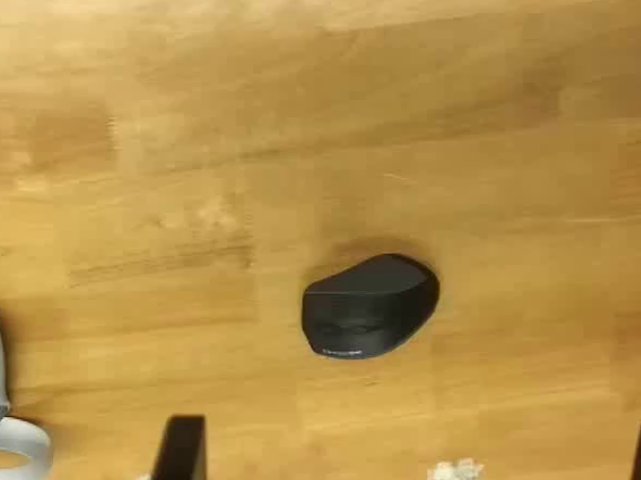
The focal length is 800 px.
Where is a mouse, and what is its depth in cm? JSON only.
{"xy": [365, 306], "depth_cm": 56.5}
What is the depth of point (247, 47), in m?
0.50
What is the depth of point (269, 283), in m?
0.59
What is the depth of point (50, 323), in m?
0.59
